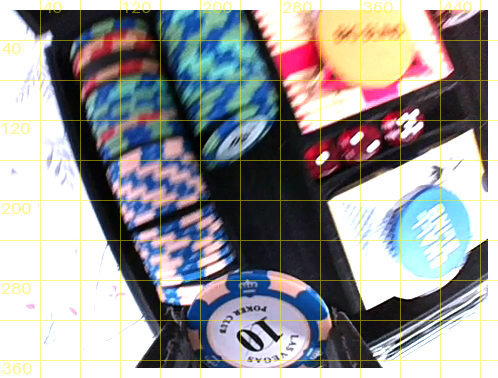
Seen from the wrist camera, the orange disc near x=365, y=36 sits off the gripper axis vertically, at 0.07 m up.
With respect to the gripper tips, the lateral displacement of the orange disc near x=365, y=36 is 0.05 m to the right.
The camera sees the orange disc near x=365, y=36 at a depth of 0.14 m.
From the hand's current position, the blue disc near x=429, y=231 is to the right.
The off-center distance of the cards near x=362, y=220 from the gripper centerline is 0.05 m to the right.
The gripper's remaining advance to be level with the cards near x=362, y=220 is 0.07 m.
